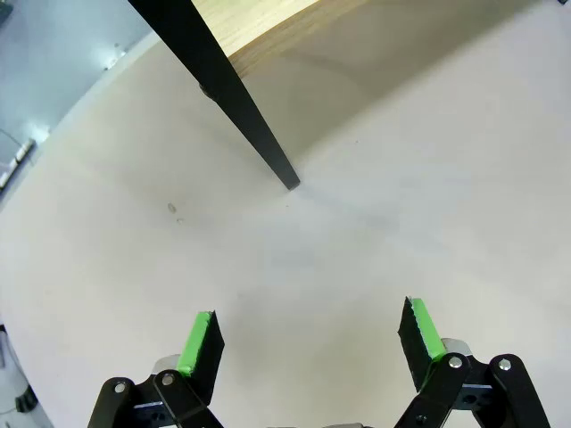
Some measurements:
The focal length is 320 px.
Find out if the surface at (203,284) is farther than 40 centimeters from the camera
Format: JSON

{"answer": false}

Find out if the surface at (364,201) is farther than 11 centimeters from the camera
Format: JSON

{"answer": true}

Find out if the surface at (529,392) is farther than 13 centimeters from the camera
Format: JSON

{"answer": false}

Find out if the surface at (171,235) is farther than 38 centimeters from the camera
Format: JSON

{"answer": false}

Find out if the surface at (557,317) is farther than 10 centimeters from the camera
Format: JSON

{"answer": true}

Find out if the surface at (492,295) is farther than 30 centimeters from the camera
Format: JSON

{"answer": false}

